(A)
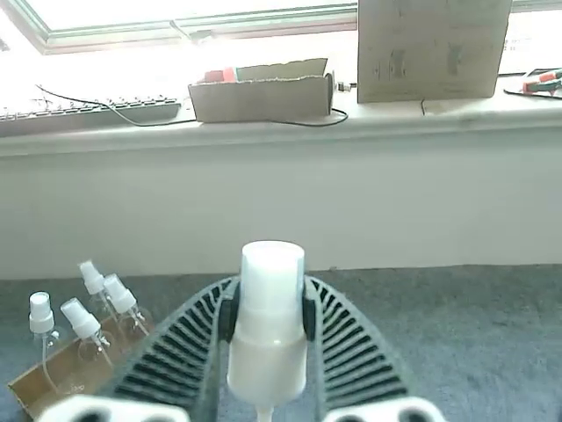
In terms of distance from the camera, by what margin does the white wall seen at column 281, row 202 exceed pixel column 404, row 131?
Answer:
The gap is 0.091 meters.
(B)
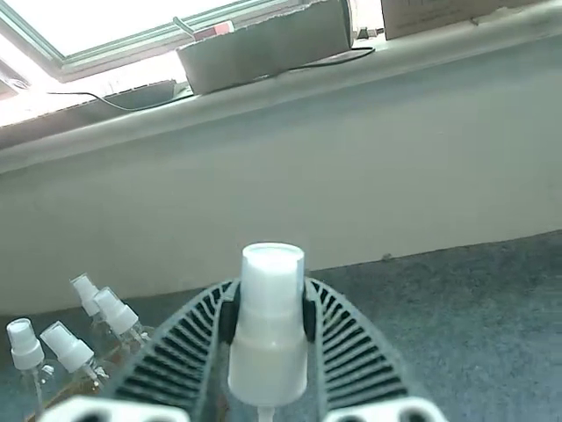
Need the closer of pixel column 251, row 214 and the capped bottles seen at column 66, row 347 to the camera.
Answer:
It looks like the capped bottles seen at column 66, row 347 is nearer.
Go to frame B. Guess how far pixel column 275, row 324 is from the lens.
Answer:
I'd estimate 0.120 meters.
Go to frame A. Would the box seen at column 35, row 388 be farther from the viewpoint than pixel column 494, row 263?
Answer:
No.
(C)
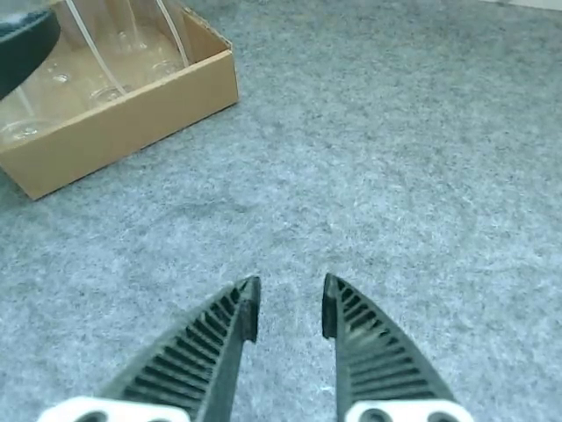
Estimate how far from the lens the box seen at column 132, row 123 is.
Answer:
It's about 0.245 meters away.
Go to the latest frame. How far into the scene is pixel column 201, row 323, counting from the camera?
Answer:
Roughly 0.106 meters from the viewpoint.
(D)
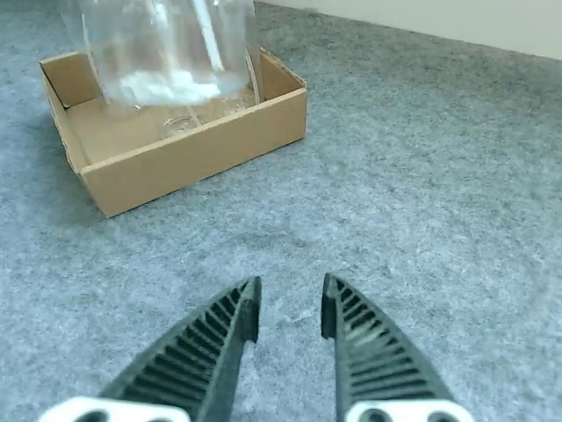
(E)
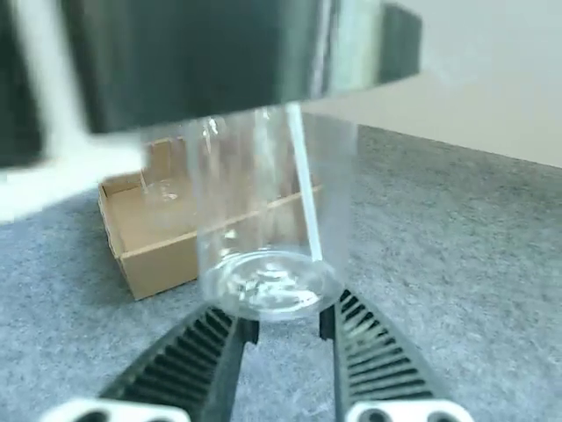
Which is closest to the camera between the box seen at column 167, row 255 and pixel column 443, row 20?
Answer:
The box seen at column 167, row 255.
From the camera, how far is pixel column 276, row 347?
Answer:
Close to 0.235 meters.
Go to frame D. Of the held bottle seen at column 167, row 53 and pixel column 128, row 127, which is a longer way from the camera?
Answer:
My answer is pixel column 128, row 127.
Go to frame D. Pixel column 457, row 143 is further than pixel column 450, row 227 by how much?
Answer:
It's 0.051 meters farther away.
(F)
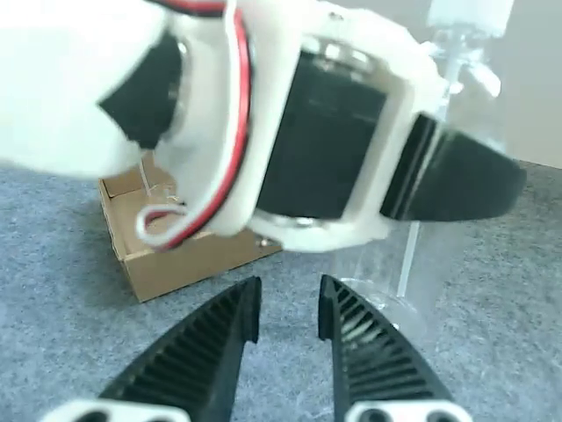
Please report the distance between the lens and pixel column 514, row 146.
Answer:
The depth is 0.405 meters.
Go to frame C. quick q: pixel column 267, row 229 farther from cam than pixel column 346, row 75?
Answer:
No.
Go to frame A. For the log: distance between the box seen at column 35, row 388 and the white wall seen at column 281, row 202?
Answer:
Close to 0.388 meters.
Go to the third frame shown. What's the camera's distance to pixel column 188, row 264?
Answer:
Around 0.213 meters.
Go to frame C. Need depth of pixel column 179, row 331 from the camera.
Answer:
Approximately 0.101 meters.
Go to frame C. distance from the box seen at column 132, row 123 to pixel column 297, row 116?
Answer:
roughly 0.109 meters
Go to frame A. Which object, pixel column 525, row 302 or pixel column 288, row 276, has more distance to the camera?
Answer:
The more distant is pixel column 525, row 302.
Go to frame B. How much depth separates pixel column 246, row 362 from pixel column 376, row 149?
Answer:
Estimated 0.337 meters.
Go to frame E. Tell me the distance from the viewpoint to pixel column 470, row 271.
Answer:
0.283 meters from the camera.
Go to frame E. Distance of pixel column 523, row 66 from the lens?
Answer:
About 0.366 meters from the camera.
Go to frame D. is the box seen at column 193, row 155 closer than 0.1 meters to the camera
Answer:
No.
